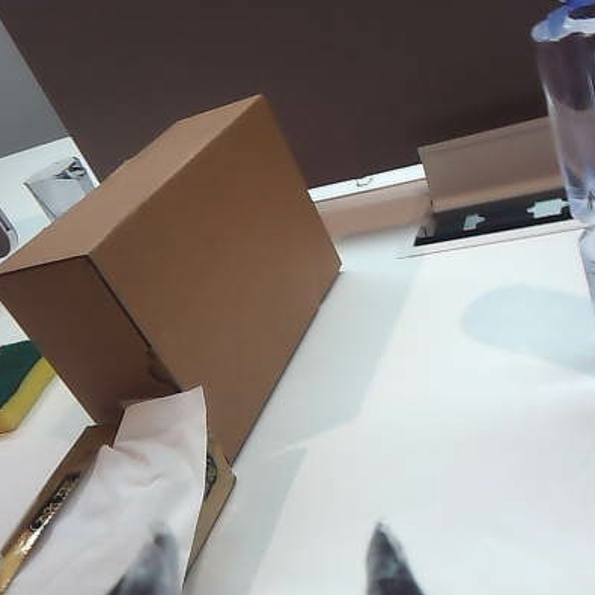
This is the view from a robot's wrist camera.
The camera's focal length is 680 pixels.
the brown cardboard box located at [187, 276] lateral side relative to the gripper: left
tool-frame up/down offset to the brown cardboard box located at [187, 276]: 5.9 in down
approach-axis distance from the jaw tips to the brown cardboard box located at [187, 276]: 12.1 in
